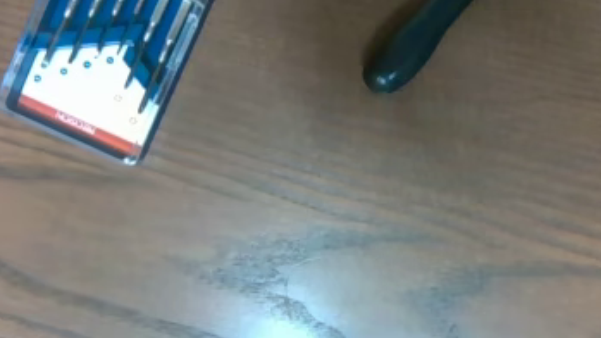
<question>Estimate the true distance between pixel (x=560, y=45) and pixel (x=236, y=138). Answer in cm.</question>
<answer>roughly 16.9 cm</answer>
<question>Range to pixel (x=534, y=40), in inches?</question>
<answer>Looks like 10.6 in.</answer>
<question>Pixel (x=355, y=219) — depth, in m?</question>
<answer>0.282 m, roughly.</answer>
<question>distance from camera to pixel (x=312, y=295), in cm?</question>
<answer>The depth is 28.6 cm.</answer>
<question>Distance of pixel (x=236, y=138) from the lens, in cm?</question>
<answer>28.8 cm.</answer>
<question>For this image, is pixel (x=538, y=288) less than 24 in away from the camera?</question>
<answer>yes</answer>
